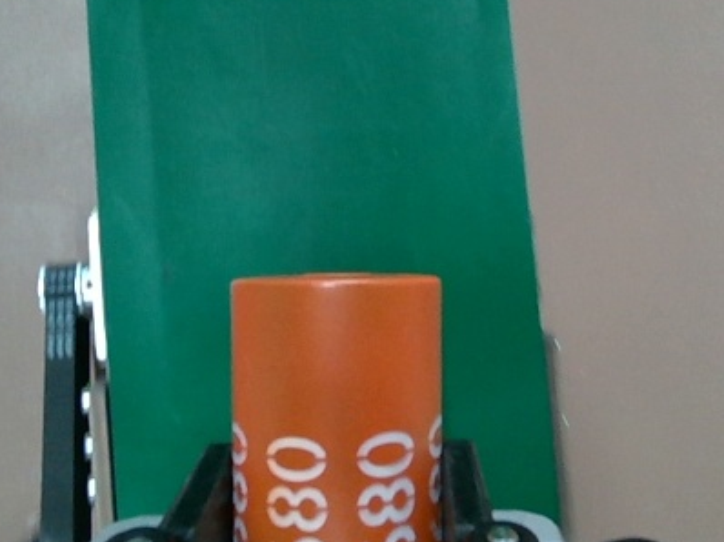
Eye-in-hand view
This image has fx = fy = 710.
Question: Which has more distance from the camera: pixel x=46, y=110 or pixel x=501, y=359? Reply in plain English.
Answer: Pixel x=46, y=110 is the more distant one.

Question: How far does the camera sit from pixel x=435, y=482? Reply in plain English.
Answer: 14.2 centimetres or so.

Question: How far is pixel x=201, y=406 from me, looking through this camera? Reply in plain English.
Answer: 23.7 centimetres.

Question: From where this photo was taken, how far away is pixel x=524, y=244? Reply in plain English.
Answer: It's roughly 25.2 centimetres from the lens.

